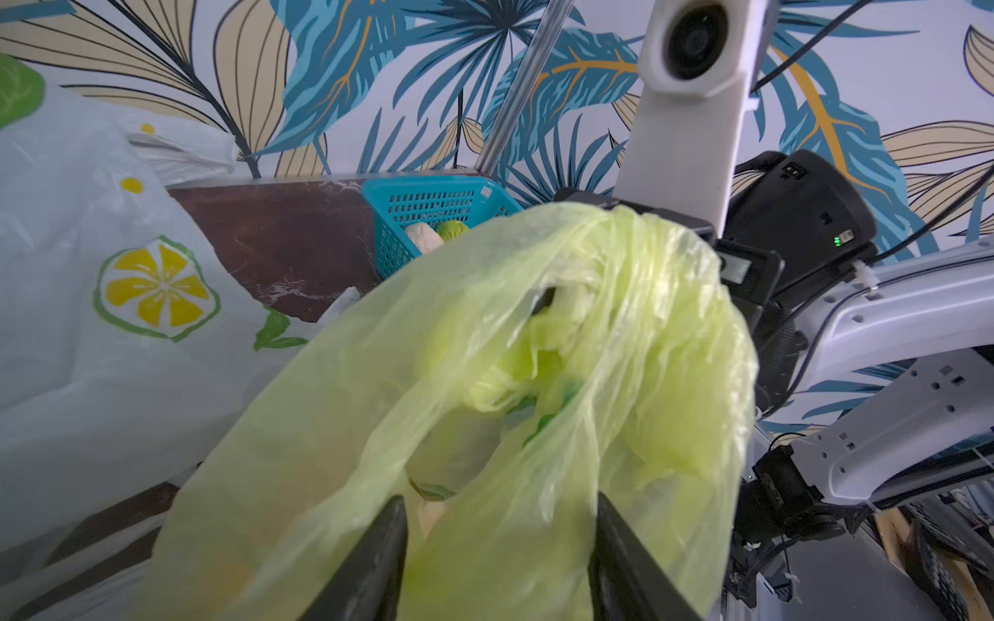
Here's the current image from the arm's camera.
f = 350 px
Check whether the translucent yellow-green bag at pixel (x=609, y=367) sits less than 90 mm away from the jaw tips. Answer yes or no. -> yes
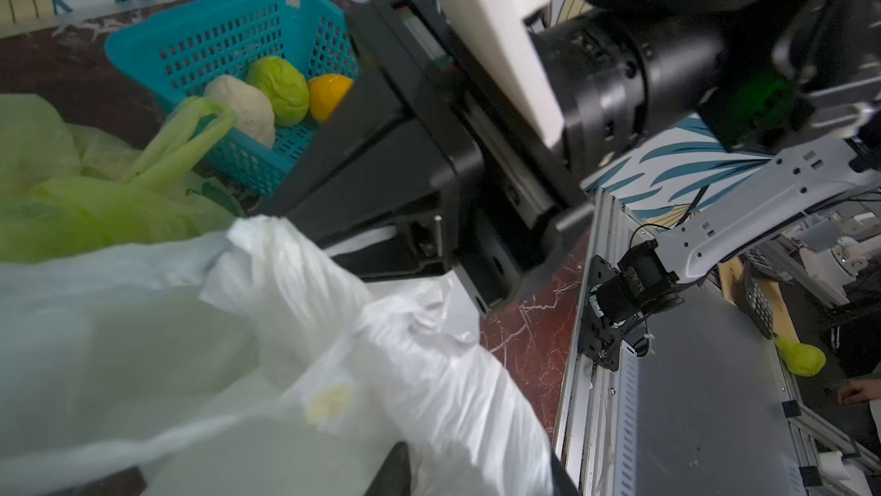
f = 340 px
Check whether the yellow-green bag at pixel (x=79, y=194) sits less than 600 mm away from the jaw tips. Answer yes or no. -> yes
